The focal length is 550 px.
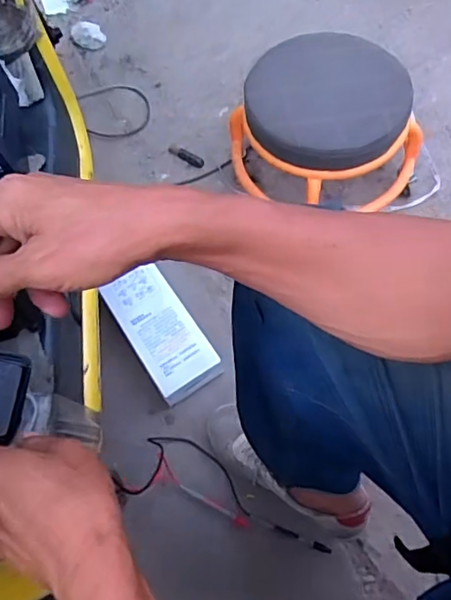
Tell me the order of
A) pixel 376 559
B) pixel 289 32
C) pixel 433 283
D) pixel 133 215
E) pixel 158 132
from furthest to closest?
1. pixel 289 32
2. pixel 158 132
3. pixel 376 559
4. pixel 433 283
5. pixel 133 215

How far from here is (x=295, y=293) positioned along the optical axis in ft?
1.158

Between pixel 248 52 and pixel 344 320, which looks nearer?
pixel 344 320

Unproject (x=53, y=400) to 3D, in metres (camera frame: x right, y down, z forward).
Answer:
(-0.172, 0.099, 0.555)

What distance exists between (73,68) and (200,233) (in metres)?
1.012

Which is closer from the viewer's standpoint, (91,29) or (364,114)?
(364,114)

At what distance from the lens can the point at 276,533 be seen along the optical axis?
2.610ft

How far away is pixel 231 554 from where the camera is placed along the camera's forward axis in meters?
0.779

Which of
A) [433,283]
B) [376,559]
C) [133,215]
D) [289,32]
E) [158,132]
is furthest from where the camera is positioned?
[289,32]

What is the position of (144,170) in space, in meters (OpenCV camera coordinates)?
(-0.160, -0.258, 1.074)

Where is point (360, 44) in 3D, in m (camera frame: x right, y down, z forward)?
(0.223, -0.422, 0.875)

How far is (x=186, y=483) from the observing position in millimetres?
829

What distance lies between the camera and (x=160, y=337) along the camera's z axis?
0.875 m

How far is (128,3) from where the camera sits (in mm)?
1228

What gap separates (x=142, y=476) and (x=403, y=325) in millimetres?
582

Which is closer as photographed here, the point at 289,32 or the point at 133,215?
the point at 133,215

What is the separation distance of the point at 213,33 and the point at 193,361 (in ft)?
2.516

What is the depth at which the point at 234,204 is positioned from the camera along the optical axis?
32.4 centimetres

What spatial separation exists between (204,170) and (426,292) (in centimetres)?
76.3

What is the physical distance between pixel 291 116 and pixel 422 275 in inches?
21.33

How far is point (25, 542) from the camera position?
333 millimetres

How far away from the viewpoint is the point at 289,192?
104.6cm

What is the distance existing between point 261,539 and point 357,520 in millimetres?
150
